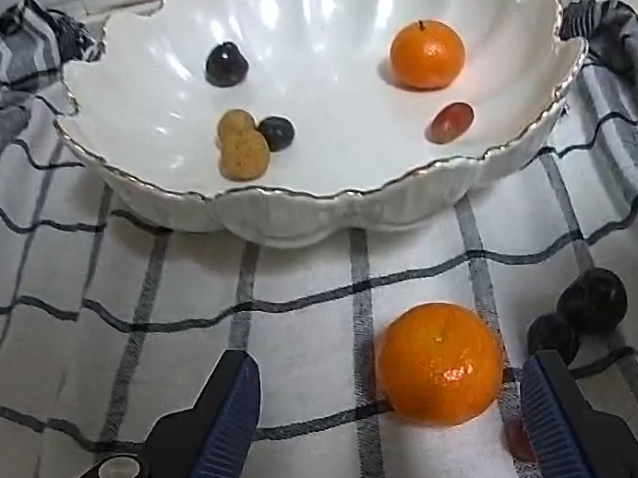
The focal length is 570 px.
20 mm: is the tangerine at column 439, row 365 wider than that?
Yep
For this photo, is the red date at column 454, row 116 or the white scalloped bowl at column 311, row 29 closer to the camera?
red date
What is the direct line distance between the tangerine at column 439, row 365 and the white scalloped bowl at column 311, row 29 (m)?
0.288
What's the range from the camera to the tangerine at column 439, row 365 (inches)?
7.2
